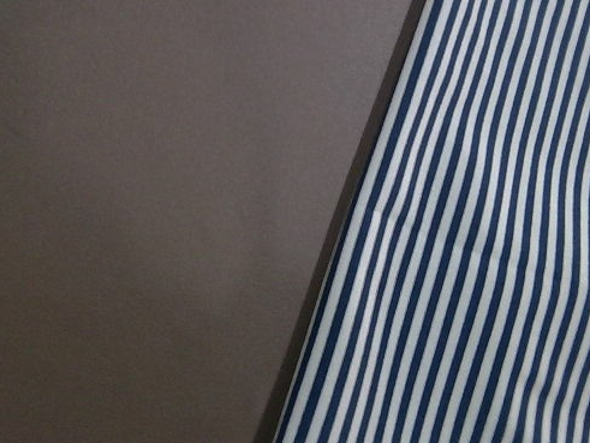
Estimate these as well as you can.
camera proximity the spot at (344, 123) vs the spot at (90, 377) ... spot at (90, 377)
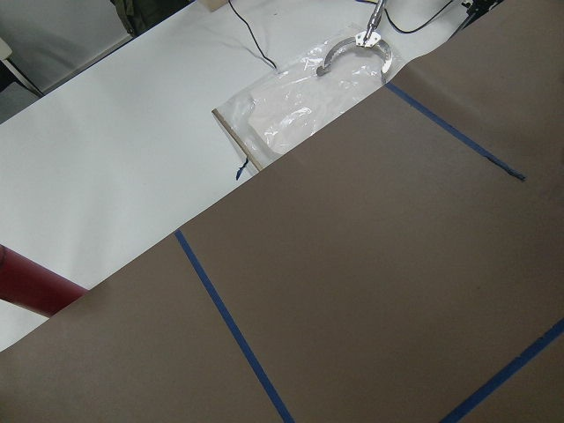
camera proximity the spot at (446, 35) vs the spot at (538, 166) ... spot at (538, 166)
